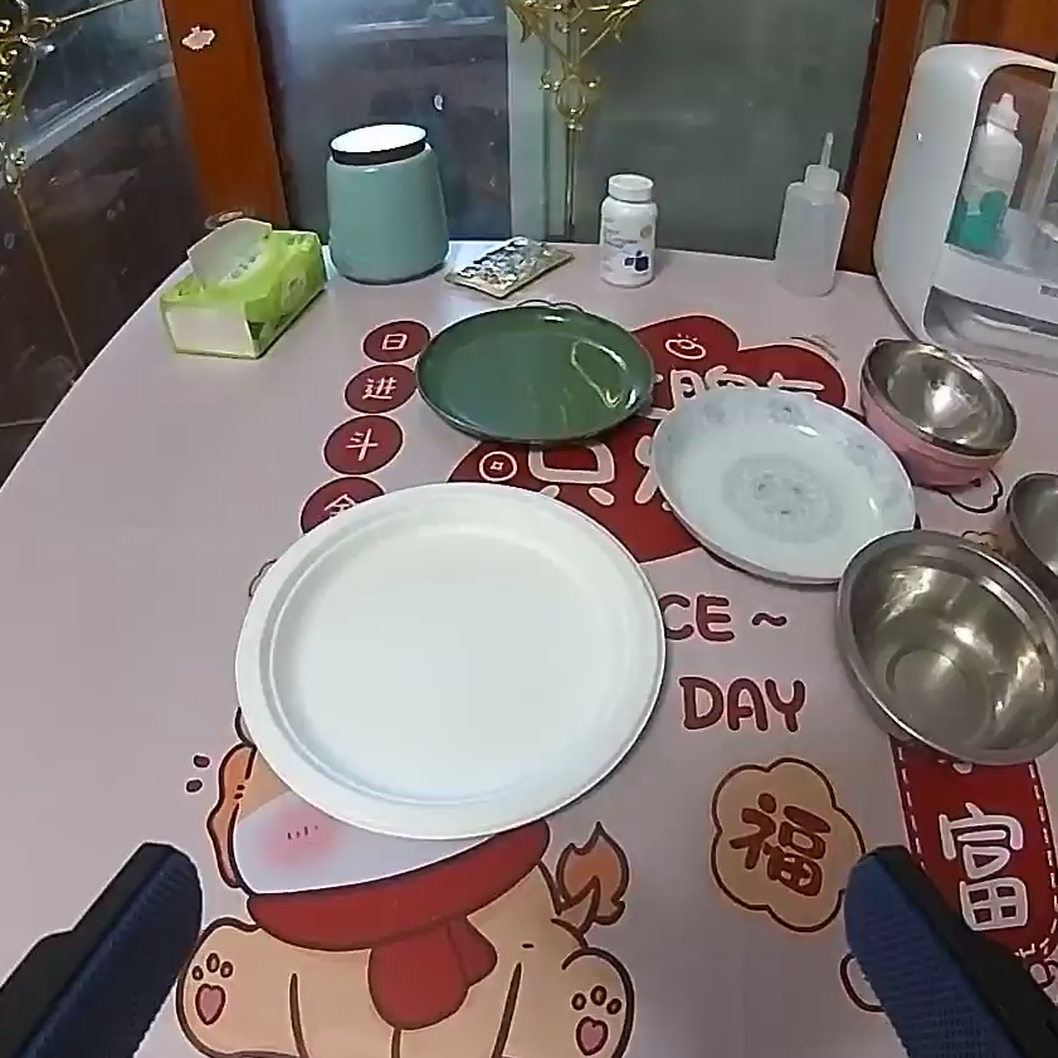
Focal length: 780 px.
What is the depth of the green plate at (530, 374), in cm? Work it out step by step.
Actual size ≈ 17.5 cm
Opposite edges: (418, 374), (653, 374)
Size in the image = 653 - 418 = 235 px
Distance = focal length · actual size / size in the image = 780 · 17.5 / 235 = 58.1 cm
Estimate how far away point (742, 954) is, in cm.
32.3
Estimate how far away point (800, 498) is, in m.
0.482
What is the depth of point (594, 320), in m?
0.586
